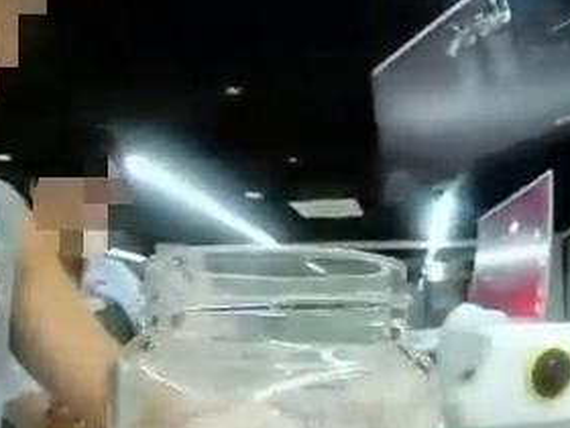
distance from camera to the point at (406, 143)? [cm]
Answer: It's roughly 88 cm from the lens.
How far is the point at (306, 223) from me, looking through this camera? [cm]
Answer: It's 530 cm away.
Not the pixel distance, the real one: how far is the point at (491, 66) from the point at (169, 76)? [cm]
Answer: roughly 262 cm
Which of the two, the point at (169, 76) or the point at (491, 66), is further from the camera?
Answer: The point at (169, 76) is more distant.
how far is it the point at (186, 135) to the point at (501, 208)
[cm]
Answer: Best guess: 325 cm.
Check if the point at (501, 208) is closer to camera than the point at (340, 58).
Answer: yep
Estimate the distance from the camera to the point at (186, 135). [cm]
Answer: Its depth is about 365 cm.
